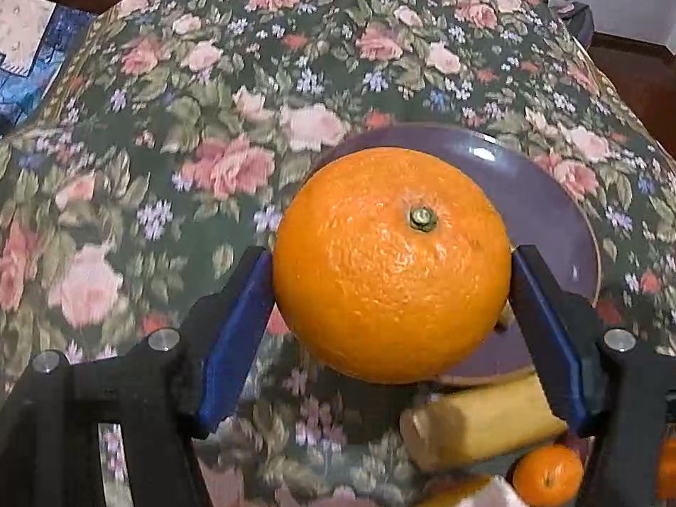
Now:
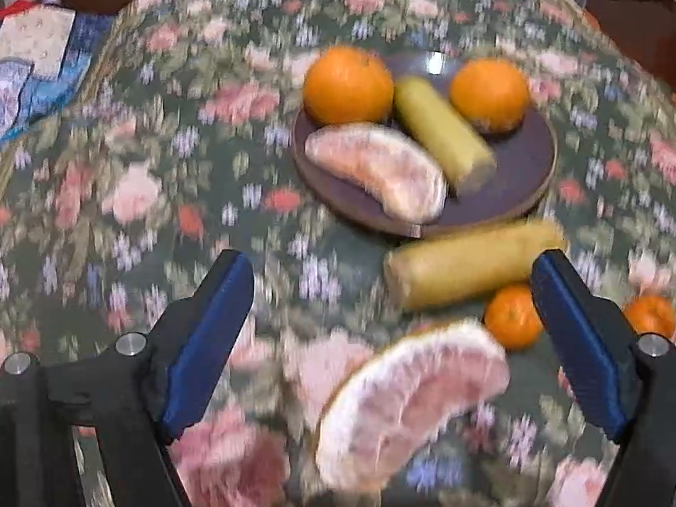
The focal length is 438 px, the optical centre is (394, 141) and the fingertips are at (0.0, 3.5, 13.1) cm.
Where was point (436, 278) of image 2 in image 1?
[464, 438]
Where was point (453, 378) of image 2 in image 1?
out of view
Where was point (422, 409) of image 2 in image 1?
out of view
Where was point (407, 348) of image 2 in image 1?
out of view
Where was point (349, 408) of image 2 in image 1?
out of view
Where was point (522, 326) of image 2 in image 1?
[559, 489]
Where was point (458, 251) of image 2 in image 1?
[491, 410]
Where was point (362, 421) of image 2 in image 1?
out of view
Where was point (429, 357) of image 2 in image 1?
out of view
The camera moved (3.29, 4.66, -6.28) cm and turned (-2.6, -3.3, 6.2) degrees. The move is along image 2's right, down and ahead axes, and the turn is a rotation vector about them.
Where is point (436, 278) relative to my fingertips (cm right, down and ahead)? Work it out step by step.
In image 1: (464, 438)
Lens distortion: too large to triangulate
Estimated depth ≈ 21.9 cm
Right of the camera ≈ 2.2 cm
Down from the camera ≈ 7.1 cm
Offset = (right, down, depth) - fingertips = (2.2, 7.1, 21.9) - (0.0, 3.5, 13.1) = (2.2, 3.6, 8.8) cm
Would the fingertips close on that exact spot? no
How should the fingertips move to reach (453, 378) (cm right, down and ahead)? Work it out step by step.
In image 1: out of view, so can't triangulate
Estimated depth ≈ 18.9 cm
Right of the camera ≈ 2.9 cm
Down from the camera ≈ 11.6 cm
Offset = (right, down, depth) - fingertips = (2.9, 11.6, 18.9) - (0.0, 3.5, 13.1) = (2.9, 8.1, 5.8) cm
Would the fingertips close on that exact spot? no
